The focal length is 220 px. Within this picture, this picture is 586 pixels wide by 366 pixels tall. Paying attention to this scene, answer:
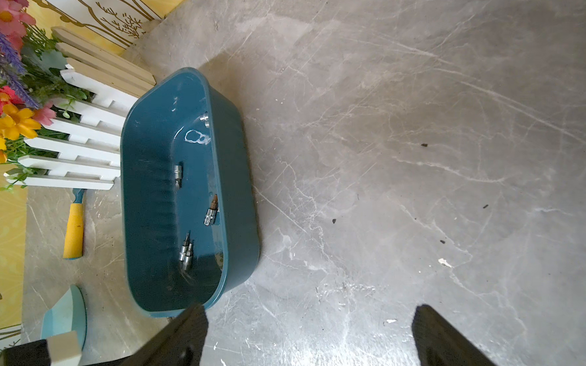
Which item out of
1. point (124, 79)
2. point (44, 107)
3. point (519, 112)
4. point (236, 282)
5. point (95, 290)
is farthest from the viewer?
point (95, 290)

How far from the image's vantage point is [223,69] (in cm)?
33.0

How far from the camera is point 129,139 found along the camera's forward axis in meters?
0.312

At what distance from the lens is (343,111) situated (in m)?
0.235

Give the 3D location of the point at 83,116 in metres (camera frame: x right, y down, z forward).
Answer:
(-0.288, -0.084, 0.327)

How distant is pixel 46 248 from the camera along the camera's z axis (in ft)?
1.803

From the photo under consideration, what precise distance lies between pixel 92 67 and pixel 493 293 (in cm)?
50.2

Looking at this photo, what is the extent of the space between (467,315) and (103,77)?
47.4 centimetres

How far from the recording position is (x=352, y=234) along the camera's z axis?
217 millimetres

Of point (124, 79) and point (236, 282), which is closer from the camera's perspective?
point (236, 282)

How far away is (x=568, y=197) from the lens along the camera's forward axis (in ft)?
0.481

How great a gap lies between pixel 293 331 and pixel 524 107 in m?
0.280

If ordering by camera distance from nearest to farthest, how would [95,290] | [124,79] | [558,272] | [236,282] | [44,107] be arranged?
[558,272] → [236,282] → [44,107] → [124,79] → [95,290]

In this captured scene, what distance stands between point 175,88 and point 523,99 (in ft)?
1.131

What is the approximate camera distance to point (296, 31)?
276 mm

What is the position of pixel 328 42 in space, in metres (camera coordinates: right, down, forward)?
(0.041, -0.147, 0.252)

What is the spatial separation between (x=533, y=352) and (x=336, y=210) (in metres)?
0.173

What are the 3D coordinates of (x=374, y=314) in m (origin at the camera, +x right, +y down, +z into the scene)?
(0.076, 0.113, 0.199)

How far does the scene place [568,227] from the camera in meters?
0.145

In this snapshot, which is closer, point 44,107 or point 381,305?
point 381,305

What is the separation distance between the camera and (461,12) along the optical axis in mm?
192

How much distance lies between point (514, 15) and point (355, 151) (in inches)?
6.28

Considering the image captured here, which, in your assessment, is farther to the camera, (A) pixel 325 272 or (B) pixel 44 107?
(B) pixel 44 107
